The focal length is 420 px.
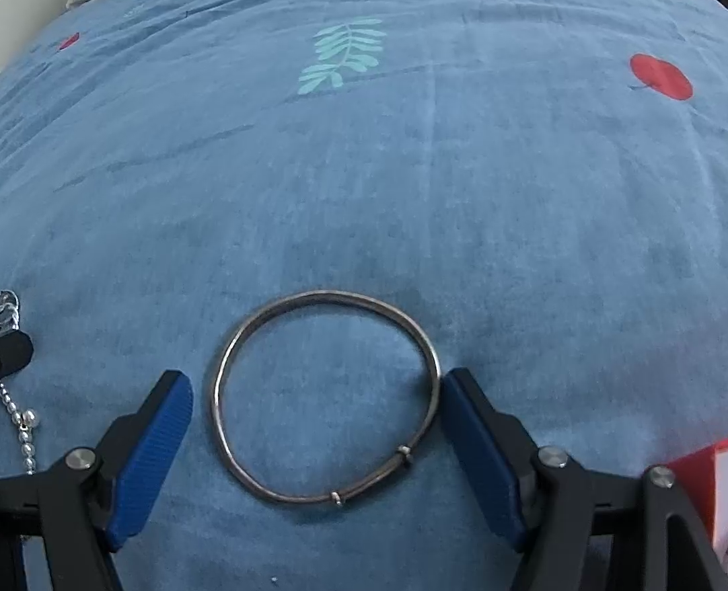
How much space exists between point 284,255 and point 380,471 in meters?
0.082

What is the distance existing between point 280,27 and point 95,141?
16.1cm

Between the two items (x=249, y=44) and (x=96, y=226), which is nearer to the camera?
(x=96, y=226)

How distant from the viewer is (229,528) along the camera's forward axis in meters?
0.099

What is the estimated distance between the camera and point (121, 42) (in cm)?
33.0

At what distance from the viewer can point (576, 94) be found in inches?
6.82

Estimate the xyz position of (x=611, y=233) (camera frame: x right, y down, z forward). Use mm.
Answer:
(91, -20, 130)

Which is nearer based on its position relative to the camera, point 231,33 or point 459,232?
point 459,232

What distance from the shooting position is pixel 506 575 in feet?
0.272

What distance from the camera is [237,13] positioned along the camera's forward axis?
0.298m

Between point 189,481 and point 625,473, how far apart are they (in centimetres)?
12.6

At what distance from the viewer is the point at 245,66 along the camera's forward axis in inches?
9.14

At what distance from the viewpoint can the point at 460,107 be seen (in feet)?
0.582

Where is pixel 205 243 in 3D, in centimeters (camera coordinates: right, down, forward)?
(-6.3, -2.0, 15.4)

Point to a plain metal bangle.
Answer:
(255, 341)

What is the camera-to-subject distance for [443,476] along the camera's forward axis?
0.332 feet

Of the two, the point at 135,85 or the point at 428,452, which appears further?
the point at 135,85

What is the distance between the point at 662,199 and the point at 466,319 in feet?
0.335
